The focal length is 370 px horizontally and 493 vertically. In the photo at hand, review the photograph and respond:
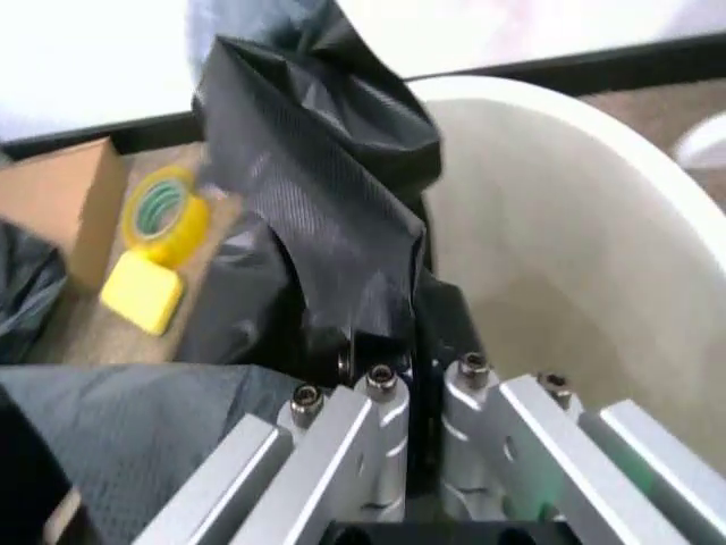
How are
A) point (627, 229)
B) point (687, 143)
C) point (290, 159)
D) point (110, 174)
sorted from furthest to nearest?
point (110, 174)
point (687, 143)
point (627, 229)
point (290, 159)

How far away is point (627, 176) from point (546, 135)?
1.67 inches

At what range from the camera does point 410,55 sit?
0.50 metres

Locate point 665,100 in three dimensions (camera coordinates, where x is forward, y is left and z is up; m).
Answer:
(0.482, -0.404, 0.173)

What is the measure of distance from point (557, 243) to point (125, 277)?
1.819 feet

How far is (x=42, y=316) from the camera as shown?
0.49 m

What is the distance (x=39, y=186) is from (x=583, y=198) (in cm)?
77.0

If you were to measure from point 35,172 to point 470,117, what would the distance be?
73.9 cm

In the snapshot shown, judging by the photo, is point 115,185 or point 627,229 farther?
point 115,185

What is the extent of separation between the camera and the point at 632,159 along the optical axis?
175 mm

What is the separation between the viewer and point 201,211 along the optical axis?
56.4 cm

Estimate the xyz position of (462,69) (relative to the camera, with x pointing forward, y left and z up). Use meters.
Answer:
(0.509, -0.142, 0.214)

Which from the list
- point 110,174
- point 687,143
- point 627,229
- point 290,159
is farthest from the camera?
point 110,174

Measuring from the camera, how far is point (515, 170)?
0.23 m

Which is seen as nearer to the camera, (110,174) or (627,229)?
(627,229)

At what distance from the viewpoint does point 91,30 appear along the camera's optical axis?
20.27 inches

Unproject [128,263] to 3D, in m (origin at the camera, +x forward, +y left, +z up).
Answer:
(0.538, 0.340, 0.013)

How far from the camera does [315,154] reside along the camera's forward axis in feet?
0.39

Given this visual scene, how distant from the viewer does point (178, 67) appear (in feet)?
1.79

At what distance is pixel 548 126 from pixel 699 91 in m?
0.46

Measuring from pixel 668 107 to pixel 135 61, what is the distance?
0.75 metres

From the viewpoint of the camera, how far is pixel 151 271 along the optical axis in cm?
52.6
